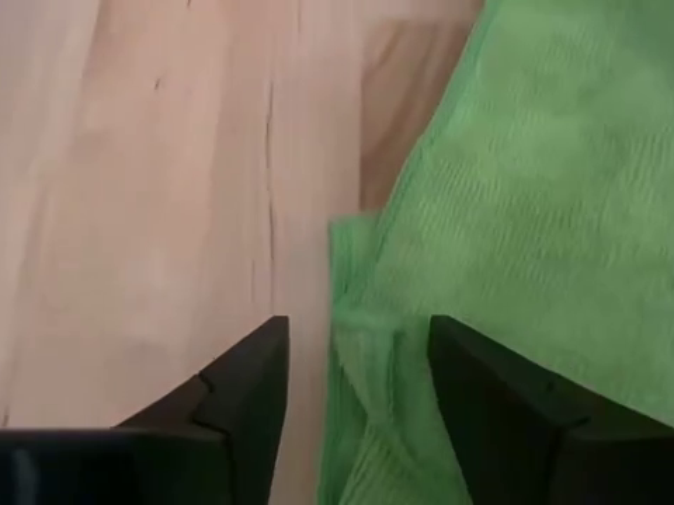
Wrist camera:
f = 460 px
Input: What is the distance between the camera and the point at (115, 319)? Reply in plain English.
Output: The point at (115, 319) appears at a camera distance of 12.4 centimeters.
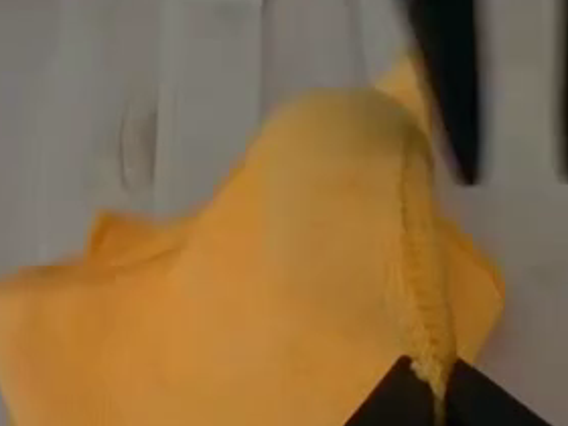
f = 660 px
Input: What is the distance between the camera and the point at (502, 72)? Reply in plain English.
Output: The point at (502, 72) appears at a camera distance of 29.3 centimeters.
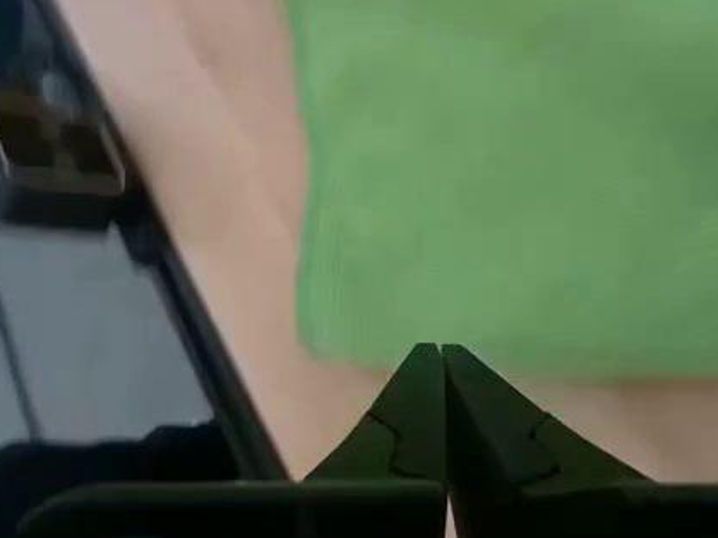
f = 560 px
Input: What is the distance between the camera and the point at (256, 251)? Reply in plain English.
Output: The point at (256, 251) appears at a camera distance of 19.7 centimeters.
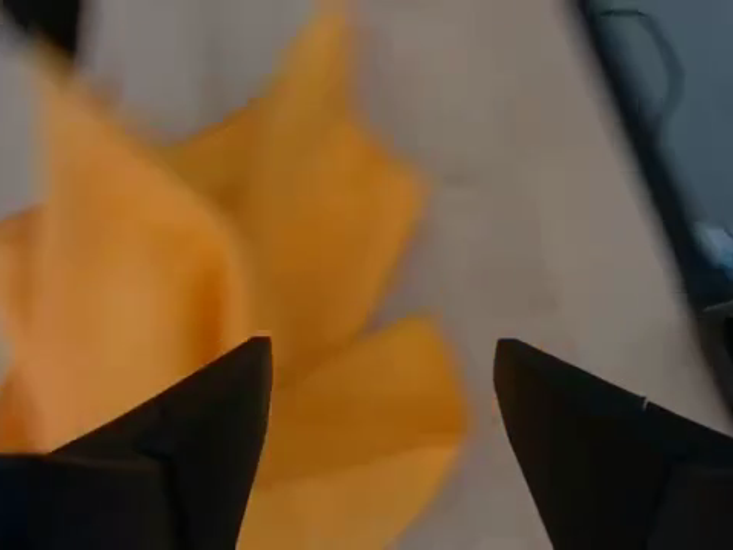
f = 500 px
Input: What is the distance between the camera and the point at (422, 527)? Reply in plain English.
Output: The point at (422, 527) appears at a camera distance of 18.4 centimeters.
